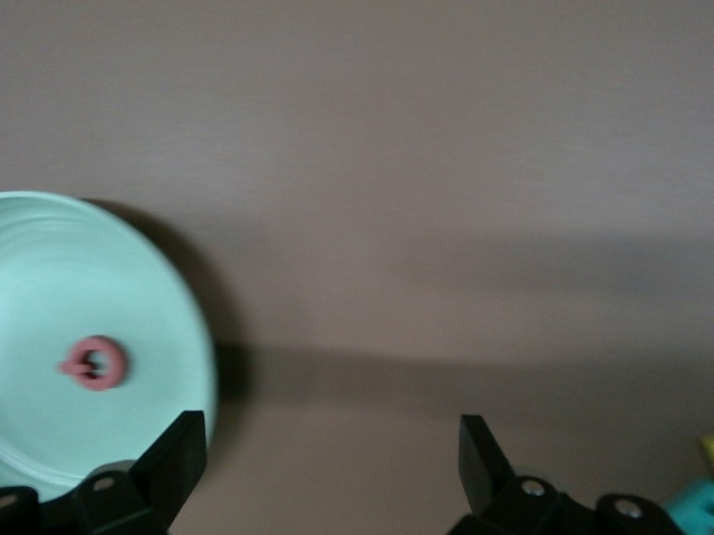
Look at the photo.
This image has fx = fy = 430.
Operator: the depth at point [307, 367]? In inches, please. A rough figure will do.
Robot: 10in
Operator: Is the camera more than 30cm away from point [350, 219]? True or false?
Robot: false
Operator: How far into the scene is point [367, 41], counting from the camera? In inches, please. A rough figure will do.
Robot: 9in
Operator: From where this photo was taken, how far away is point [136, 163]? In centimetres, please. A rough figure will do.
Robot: 25cm
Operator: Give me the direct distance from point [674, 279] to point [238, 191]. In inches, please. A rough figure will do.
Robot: 10in
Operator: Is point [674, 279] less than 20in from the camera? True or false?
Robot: true
